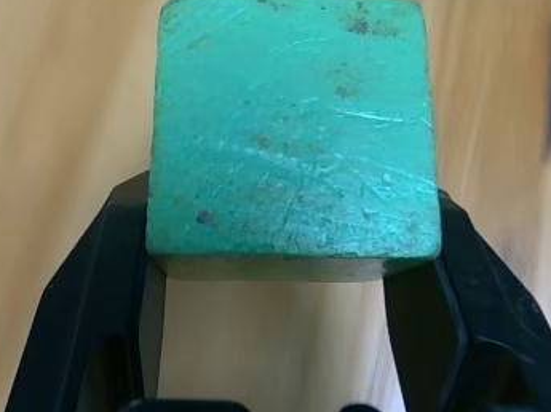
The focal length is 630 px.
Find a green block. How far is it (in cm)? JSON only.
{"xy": [293, 168], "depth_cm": 8.8}
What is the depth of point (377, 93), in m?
0.092
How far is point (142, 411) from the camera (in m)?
0.063
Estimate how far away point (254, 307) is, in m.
0.175
